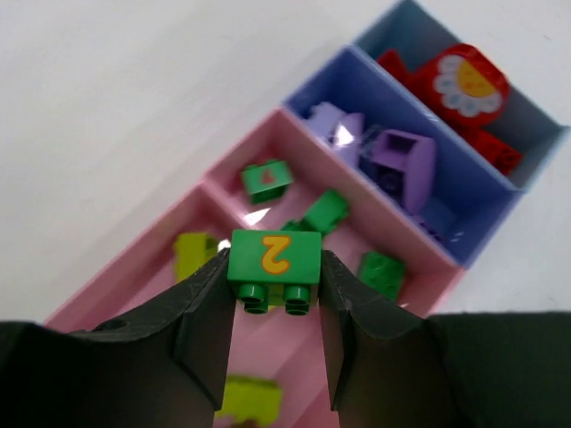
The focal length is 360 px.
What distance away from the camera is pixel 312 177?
28.3 cm

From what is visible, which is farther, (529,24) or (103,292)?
(529,24)

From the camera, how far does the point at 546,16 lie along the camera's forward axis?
396mm

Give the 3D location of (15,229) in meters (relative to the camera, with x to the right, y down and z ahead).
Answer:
(-0.204, 0.011, 0.273)

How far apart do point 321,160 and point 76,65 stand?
23.1 centimetres

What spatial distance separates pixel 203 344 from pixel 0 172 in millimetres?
284

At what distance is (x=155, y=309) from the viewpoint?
0.278 ft

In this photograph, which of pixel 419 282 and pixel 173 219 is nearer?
pixel 173 219

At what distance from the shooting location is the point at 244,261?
0.117 metres

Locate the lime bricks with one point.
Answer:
(195, 254)

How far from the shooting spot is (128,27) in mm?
327

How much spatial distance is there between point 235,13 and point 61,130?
0.623ft

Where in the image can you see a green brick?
[273, 256]

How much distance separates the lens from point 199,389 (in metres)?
0.088

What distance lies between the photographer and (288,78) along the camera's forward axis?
13.17 inches

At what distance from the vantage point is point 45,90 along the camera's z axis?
0.994ft

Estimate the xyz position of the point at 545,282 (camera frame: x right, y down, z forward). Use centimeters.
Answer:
(23.2, 6.1, 31.5)

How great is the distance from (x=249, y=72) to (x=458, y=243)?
0.230 meters

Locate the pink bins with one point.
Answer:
(246, 157)

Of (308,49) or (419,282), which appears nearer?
(419,282)
